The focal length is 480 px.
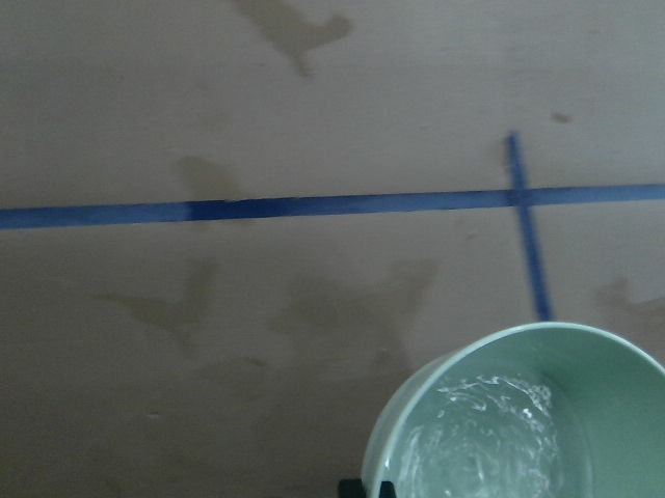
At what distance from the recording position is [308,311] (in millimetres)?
217

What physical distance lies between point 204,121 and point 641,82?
0.786 ft

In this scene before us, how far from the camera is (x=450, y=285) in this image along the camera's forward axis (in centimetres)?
23.1

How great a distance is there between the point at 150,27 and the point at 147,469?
19.0 cm

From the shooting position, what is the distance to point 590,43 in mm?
267

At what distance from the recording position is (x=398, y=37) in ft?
0.799

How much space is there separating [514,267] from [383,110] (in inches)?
3.97

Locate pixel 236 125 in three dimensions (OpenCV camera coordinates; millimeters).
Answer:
(-44, -58, 222)

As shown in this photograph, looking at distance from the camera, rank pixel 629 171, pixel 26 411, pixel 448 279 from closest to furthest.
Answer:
pixel 26 411
pixel 448 279
pixel 629 171

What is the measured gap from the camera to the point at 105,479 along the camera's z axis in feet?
0.625

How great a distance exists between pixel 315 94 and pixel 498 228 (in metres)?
0.111

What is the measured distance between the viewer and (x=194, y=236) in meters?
0.211

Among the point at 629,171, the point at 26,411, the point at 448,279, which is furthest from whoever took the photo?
the point at 629,171

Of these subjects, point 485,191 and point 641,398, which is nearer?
point 641,398

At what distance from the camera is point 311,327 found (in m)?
0.216

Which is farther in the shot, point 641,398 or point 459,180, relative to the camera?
point 459,180

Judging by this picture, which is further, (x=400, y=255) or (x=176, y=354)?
(x=400, y=255)

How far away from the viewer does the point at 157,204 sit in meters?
0.210

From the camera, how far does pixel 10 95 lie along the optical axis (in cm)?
20.1

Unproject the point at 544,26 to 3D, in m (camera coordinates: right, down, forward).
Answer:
(0.115, -0.123, 0.262)

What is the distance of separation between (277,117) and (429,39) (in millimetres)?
90

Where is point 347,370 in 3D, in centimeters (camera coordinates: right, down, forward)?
(0.7, 5.3, 21.6)

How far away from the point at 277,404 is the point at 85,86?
0.526 feet
